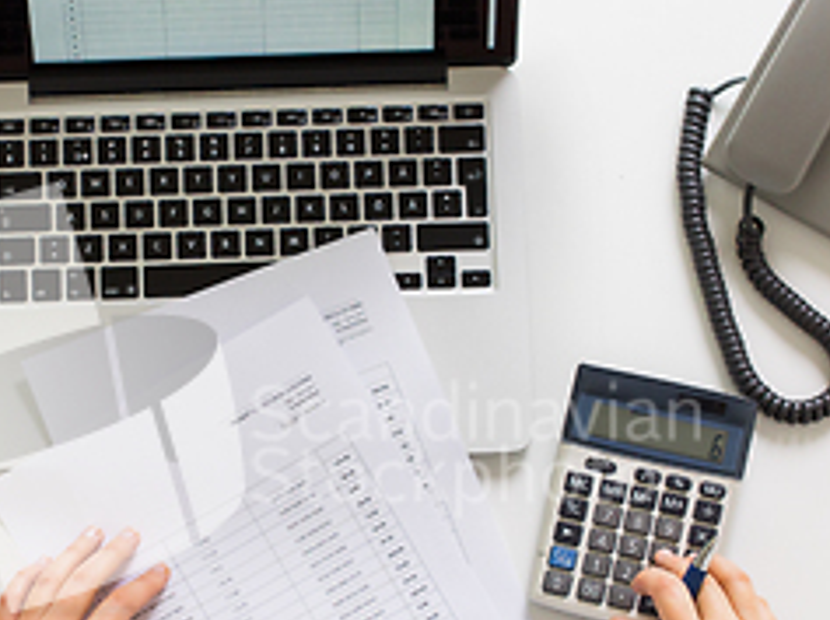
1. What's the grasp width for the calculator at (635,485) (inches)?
3.7in
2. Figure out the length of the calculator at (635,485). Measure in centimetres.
13.9cm
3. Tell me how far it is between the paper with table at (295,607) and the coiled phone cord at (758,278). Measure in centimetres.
30.6cm
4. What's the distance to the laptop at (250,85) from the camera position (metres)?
0.936m
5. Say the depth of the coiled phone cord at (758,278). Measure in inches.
36.8in
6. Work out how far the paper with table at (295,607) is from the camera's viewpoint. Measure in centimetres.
92.3cm
